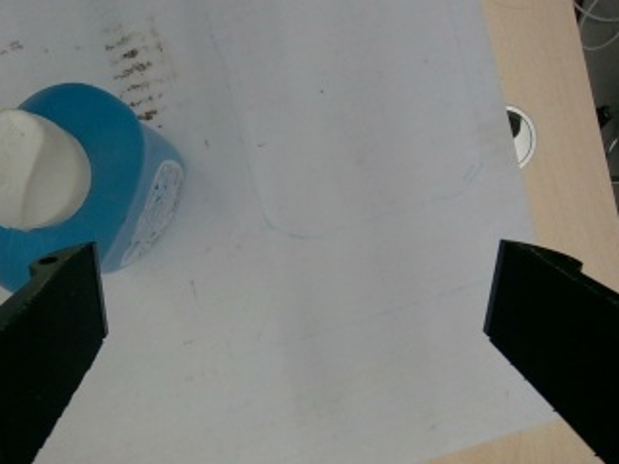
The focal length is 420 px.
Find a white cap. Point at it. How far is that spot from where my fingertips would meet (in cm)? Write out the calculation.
Where the fingertips would meet: at (282, 256), depth ≈ 11.2 cm
White cap: at (26, 165), depth ≈ 11.1 cm
Forward = object depth - fingertip depth = 11.1 - 11.2 = -0.1 cm
Right of the fingertips ≈ -6.8 cm
Down from the fingertips ≈ -2.4 cm
Distance = √(forward² + right² + down²) = √((-0.1)² + (-6.8)² + (-2.4)²) = 7.2 cm
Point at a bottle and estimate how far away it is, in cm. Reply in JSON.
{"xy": [74, 173], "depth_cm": 12.2}
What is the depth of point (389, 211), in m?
0.320
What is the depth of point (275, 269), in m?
0.316
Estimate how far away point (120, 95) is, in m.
0.303
